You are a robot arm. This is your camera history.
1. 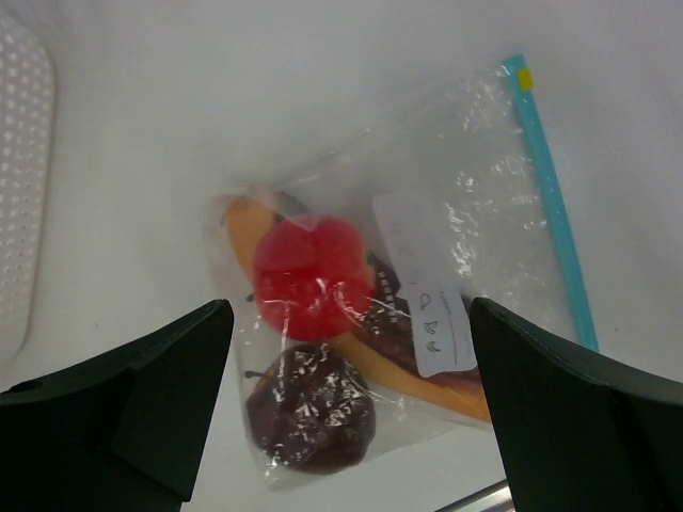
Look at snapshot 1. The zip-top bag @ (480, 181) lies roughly 200 mm from the fingertips.
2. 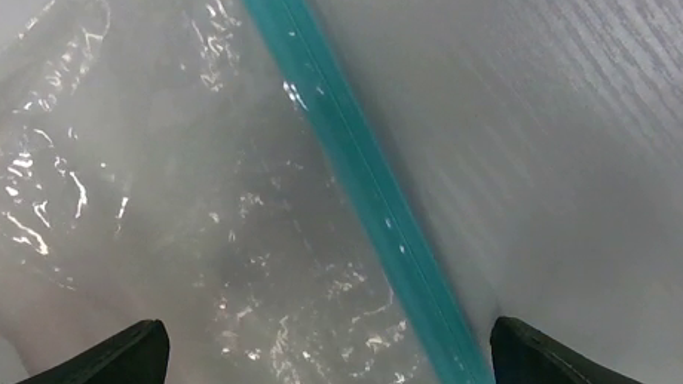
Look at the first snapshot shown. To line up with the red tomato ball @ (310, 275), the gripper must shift left.
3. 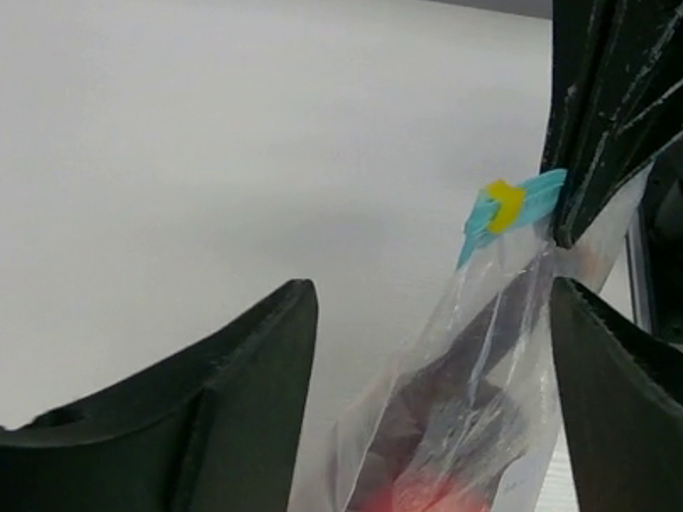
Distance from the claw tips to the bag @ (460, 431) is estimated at 90 mm.
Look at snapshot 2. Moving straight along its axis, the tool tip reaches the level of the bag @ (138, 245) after 30 mm.
